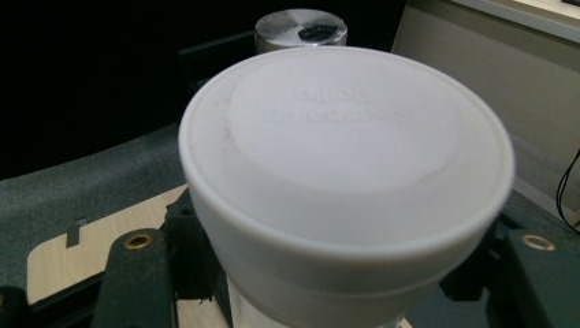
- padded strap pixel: Can't see any padded strap.
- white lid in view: Yes.
